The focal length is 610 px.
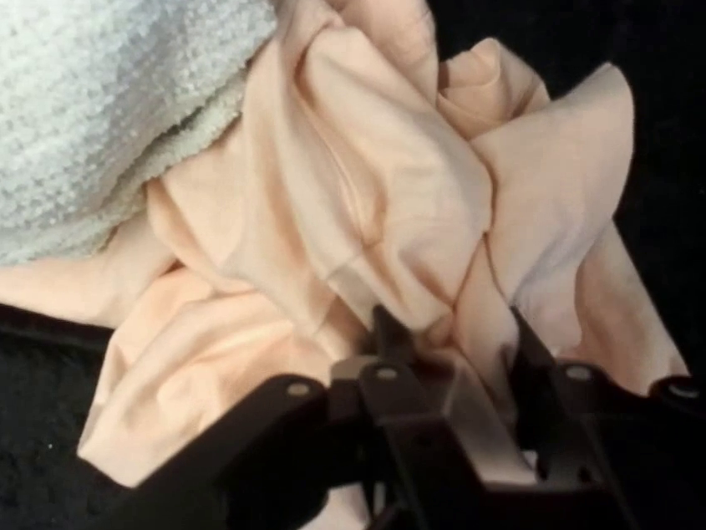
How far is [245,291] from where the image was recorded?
18.9 cm

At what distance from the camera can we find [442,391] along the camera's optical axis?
0.146m

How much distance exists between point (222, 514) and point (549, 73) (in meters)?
0.160

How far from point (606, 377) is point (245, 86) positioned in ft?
0.377

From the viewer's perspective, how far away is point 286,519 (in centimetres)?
11.6

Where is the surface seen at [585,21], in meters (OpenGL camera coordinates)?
(0.069, 0.073, -0.185)

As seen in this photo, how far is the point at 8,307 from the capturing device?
10.32 inches

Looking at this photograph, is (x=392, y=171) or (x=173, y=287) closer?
(x=392, y=171)

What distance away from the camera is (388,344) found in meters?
0.143

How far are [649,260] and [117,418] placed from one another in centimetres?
17.8

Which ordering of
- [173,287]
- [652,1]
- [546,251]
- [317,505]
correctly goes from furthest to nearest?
[173,287], [652,1], [546,251], [317,505]

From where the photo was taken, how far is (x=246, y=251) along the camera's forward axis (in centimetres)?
17.1

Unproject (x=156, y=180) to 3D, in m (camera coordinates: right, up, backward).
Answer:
(-0.062, 0.026, -0.190)

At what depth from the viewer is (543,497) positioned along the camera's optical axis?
9.5cm

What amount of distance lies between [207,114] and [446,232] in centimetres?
7.4

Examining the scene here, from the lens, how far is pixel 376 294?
0.158 metres

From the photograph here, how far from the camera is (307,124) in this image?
167mm

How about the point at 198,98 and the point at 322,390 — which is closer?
the point at 322,390

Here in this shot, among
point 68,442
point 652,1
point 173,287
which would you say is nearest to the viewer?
point 652,1

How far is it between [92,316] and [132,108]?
0.122 meters

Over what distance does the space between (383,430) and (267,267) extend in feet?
0.260

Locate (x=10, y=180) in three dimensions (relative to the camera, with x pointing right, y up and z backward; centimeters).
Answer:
(-8.5, 2.1, -15.1)

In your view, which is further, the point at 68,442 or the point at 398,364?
the point at 68,442
